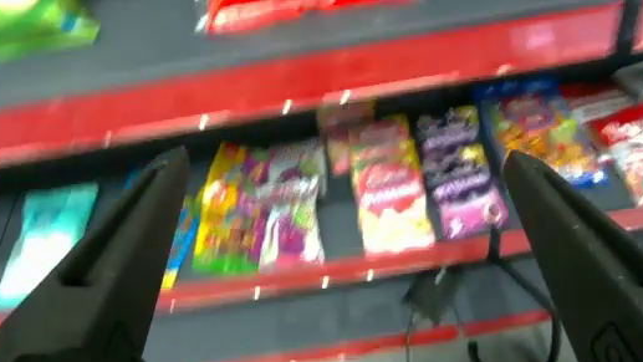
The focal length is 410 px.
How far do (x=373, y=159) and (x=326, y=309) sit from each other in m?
0.47

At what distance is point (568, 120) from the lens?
2.399 feet

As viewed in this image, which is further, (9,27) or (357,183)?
(357,183)

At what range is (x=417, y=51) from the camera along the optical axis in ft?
1.05

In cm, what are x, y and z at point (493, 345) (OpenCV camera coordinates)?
(42.6, 40.7, 101.1)

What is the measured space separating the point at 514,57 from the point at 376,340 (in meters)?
0.81

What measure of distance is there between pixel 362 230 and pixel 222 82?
0.42m

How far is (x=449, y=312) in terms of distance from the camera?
0.99 metres

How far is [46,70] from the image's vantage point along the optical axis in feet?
1.15

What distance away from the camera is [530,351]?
102.0 cm

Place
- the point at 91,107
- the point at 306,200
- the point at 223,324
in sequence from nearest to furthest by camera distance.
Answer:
the point at 91,107 < the point at 306,200 < the point at 223,324

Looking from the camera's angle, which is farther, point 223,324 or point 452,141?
point 223,324

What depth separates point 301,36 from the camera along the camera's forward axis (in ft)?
1.08

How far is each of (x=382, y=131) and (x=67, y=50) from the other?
1.741ft

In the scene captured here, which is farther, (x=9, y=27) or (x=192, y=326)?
(x=192, y=326)

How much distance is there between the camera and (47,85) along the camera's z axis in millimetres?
337

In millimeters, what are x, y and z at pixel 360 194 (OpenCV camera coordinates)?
(66, 24, 693)

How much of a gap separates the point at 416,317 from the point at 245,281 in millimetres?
492

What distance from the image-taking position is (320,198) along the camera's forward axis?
73.2cm

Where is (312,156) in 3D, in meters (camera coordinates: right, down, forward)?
(-0.015, -0.046, 0.769)

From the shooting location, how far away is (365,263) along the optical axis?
670 mm

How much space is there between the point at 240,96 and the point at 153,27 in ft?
0.38

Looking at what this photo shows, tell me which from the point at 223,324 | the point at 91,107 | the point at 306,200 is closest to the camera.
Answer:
the point at 91,107
